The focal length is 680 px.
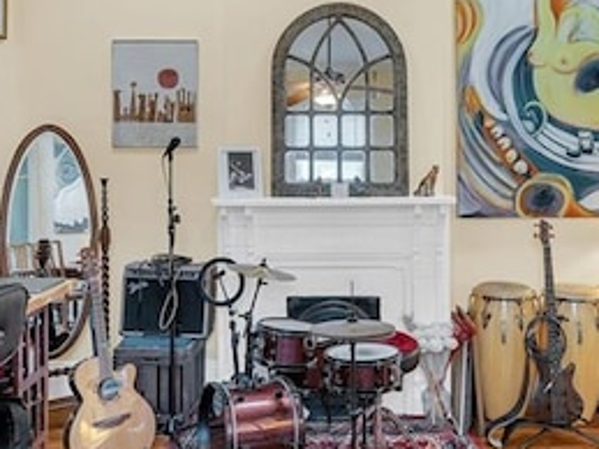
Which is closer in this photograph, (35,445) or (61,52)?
(35,445)

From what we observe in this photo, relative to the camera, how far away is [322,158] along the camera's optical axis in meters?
3.72

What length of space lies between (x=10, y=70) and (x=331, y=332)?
257 centimetres

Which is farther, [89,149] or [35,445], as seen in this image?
[89,149]

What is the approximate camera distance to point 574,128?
3700 mm

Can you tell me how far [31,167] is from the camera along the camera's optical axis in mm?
3836

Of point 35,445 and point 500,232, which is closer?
point 35,445

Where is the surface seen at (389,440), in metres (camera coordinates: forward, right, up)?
(3.37, 0.45, -1.04)

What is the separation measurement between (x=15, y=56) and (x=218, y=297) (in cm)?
178

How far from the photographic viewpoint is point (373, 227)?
3667 mm

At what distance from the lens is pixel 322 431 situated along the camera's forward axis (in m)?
3.50

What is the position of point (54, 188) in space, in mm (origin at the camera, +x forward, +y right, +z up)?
(3851, -1351, 212)

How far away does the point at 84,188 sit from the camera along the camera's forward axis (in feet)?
12.8

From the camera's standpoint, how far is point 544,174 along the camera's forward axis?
12.2 ft

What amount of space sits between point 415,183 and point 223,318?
129 centimetres

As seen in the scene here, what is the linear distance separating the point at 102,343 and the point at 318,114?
1.60m

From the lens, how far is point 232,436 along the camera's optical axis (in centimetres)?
279

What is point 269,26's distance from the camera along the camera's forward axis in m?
3.66

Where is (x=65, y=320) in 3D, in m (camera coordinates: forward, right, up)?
(3.91, -1.28, -0.52)

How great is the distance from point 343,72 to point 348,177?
1.88ft

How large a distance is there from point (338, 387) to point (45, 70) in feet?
8.45
